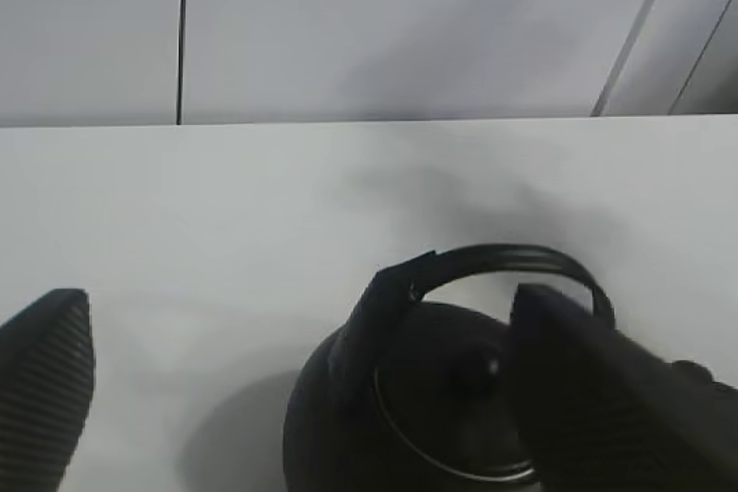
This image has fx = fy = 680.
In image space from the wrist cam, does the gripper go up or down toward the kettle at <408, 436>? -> down
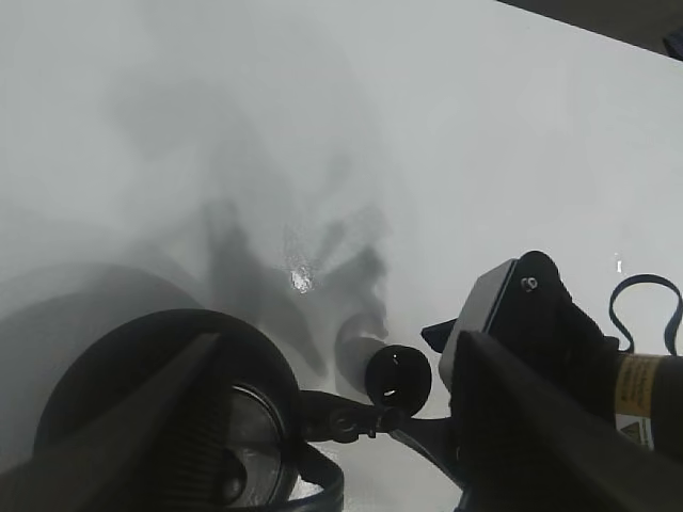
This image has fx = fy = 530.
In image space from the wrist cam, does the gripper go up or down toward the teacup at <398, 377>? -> down
